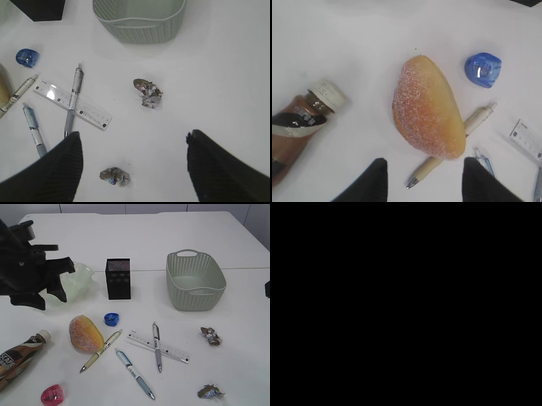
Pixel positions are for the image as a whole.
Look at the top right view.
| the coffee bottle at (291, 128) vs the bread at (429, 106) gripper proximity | bread |
